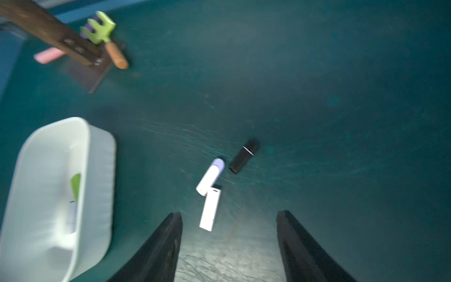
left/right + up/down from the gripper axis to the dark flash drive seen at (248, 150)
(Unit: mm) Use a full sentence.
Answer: In gripper coordinates, pointing the fingers straight at the dark flash drive seen at (248, 150) calls for a shift of 36 mm right and 48 mm down.
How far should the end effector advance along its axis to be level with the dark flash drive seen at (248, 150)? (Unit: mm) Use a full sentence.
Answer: In the pointing direction, the distance still to close between the jaws and the dark flash drive seen at (248, 150) is 156 mm.
